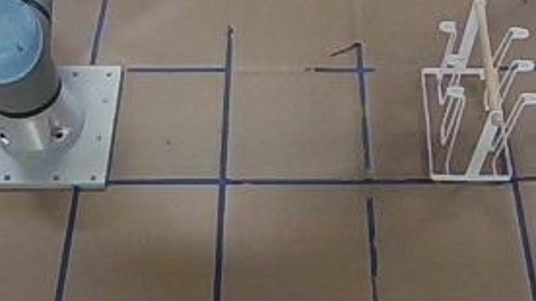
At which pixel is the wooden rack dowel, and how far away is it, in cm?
(496, 119), 102.9 cm
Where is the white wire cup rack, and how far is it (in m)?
(469, 121), 1.225 m
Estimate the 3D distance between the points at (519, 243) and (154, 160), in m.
0.607
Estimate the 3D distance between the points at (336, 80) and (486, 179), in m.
0.319
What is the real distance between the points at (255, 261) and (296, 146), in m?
0.225
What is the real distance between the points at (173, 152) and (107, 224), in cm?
16.9
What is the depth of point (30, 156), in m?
1.187
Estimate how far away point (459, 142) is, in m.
1.214
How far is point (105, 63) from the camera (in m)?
1.300
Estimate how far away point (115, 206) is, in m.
1.158
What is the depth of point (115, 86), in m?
1.263
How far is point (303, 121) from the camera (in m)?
1.241
